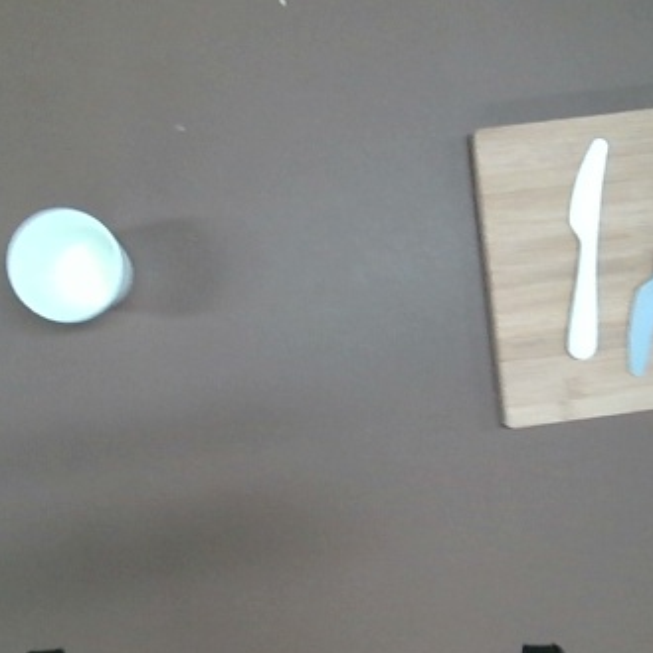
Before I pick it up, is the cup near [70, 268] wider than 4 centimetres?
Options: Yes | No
Yes
